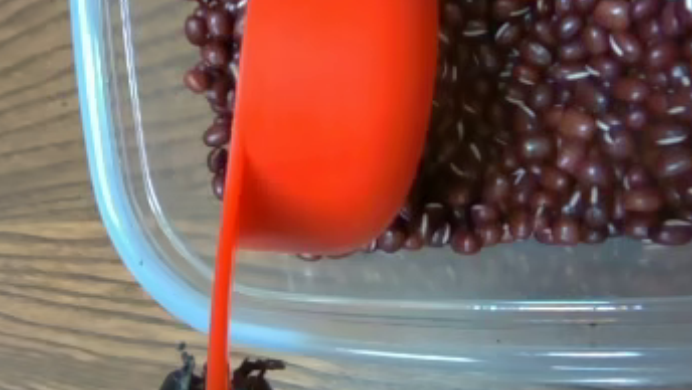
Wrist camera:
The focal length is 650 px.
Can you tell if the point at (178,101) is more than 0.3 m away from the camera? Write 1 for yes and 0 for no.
0
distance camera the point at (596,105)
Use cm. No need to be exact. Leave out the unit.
15
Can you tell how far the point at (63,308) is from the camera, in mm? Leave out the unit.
247
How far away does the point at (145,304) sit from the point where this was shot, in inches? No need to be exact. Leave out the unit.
9
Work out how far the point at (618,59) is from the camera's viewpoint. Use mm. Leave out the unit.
146
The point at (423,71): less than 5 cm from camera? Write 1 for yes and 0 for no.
0
